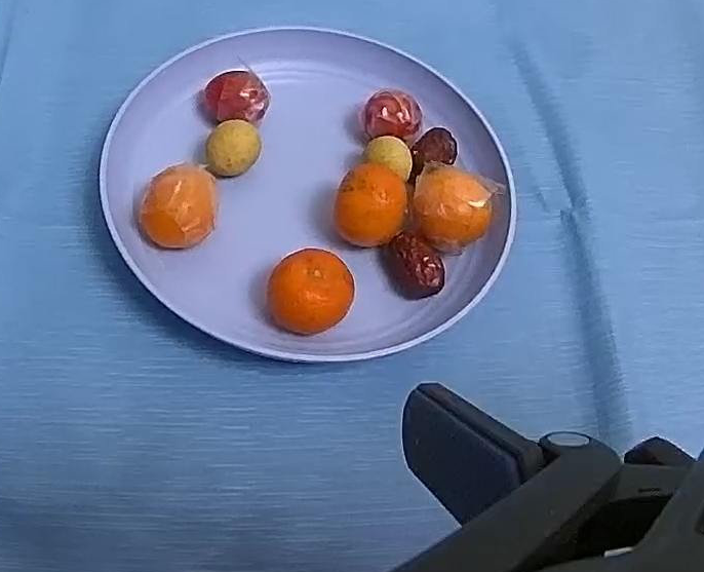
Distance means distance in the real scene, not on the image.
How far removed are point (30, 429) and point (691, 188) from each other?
1.243 ft

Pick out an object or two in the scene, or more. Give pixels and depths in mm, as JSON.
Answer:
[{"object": "pale blue plate", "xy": [163, 269], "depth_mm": 339}]

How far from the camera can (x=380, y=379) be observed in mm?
337

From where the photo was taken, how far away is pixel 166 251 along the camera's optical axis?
34.5cm

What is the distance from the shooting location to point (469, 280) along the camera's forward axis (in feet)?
1.168

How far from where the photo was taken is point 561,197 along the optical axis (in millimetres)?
405

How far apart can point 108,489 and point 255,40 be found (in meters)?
0.249

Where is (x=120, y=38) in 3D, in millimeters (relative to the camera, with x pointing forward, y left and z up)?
(421, 135, 147)

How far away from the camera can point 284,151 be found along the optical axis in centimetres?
38.7

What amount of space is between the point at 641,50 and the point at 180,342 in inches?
14.36

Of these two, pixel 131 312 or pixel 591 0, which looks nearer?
pixel 131 312

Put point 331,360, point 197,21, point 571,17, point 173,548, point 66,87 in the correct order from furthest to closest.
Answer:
point 571,17
point 197,21
point 66,87
point 331,360
point 173,548

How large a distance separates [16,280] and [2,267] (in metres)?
0.010

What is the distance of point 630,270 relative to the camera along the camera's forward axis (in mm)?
385

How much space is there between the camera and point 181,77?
38.6 cm

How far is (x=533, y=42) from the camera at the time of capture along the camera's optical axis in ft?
1.539

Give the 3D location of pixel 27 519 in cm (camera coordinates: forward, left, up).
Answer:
(27.9, 12.6, -9.8)

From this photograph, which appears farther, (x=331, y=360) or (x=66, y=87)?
(x=66, y=87)
